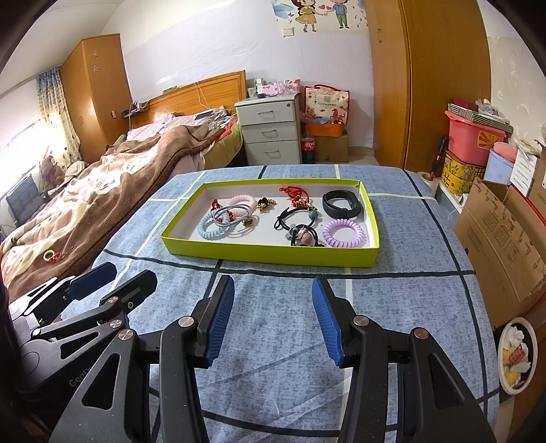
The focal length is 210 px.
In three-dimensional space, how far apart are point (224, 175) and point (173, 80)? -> 1.966 meters
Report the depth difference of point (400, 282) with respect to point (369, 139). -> -1.399 meters
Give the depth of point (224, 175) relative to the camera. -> 0.455 meters
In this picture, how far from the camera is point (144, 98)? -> 1.710 meters
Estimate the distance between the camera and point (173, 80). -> 1.553 meters
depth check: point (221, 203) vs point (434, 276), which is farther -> point (221, 203)
